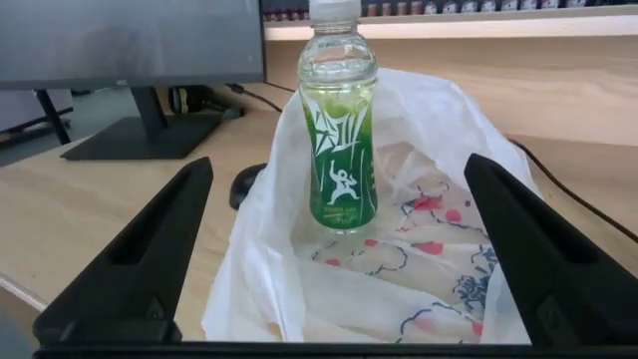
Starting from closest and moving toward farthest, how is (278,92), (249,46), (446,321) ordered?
(446,321) → (249,46) → (278,92)

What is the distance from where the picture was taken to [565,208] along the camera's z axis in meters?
0.356

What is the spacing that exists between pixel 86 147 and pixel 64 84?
11.2cm

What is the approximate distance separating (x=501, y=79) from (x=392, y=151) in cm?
22.3

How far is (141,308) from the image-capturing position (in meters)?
0.071

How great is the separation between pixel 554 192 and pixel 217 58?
501 millimetres

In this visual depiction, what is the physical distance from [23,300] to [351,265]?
12.22 inches

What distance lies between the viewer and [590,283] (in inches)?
2.64

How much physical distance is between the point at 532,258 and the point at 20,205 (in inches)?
23.98

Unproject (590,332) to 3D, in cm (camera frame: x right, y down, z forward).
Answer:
(5.3, 3.0, 6.4)

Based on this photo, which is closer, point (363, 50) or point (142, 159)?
point (363, 50)

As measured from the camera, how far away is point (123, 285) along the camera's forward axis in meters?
0.069

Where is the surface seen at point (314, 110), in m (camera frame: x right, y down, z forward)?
(-0.003, -0.057, 0.275)

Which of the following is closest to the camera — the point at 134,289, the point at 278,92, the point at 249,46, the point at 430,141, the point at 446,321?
the point at 134,289

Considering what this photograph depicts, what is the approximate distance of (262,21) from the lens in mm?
501

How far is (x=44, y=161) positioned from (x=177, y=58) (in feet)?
1.041

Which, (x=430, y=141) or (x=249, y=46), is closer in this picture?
(x=430, y=141)

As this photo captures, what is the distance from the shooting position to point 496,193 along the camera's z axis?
98 mm

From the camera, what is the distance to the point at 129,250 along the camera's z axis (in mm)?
79

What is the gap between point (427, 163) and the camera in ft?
1.342

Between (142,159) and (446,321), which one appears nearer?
(446,321)

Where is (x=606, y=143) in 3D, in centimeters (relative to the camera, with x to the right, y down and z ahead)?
(41.8, -5.2, 47.3)

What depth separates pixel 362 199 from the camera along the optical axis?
317mm
